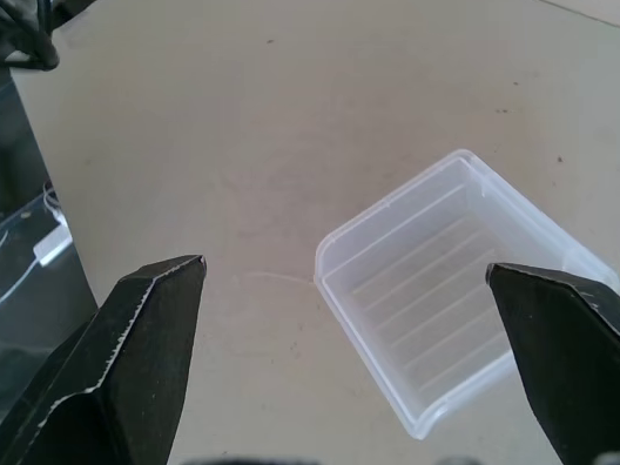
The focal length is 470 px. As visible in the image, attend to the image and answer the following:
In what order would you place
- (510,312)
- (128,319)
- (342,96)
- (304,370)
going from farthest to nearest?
(342,96) > (304,370) > (510,312) > (128,319)

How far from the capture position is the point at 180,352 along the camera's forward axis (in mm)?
85

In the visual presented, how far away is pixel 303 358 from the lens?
0.908 ft

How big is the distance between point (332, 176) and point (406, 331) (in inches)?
5.12

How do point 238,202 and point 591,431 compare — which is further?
point 238,202

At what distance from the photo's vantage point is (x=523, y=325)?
92 mm

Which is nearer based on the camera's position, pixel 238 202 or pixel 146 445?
pixel 146 445

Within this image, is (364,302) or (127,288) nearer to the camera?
(127,288)

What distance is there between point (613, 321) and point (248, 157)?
334 mm

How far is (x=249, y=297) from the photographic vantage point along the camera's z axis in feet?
1.023

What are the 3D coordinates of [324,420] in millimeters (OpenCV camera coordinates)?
(8, 103, 254)

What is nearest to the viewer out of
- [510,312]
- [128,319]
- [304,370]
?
[128,319]

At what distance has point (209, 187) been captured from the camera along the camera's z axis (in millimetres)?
377

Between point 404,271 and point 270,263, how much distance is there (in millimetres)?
93

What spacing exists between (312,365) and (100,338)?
0.220m

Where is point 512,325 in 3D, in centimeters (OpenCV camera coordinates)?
(4.2, 1.9, 9.6)

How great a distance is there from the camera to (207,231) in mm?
354

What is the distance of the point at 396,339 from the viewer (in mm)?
260

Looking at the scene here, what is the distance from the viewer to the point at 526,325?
0.295ft

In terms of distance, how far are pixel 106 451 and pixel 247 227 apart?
285 mm

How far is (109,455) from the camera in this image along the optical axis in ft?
0.203

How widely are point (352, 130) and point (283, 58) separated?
0.126m

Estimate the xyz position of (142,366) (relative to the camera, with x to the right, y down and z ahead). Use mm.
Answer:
(-25, 20, 68)
